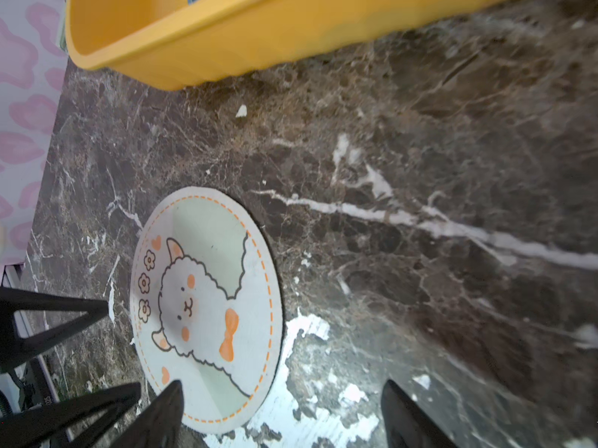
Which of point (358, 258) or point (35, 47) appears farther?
point (35, 47)

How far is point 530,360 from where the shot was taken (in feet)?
0.359

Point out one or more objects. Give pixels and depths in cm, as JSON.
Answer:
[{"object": "yellow storage box", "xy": [234, 39], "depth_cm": 12.4}]

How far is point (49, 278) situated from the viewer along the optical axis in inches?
13.52

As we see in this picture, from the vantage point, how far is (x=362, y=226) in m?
0.142

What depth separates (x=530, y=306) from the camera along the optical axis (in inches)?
4.34

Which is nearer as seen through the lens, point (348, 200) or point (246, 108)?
point (348, 200)

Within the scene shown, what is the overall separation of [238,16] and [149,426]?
0.460ft

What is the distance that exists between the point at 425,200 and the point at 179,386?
129 millimetres

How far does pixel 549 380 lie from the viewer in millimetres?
107

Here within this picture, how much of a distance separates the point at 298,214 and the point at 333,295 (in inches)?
1.99

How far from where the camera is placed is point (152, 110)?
0.237 meters

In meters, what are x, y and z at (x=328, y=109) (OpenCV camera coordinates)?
(0.017, -0.064, 0.153)

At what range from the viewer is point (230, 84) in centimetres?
19.1

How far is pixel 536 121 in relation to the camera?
0.112 metres

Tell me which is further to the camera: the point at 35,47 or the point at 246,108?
the point at 35,47

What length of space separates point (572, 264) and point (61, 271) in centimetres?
48.8

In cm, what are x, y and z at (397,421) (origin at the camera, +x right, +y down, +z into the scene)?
(3.0, 5.6, 8.0)
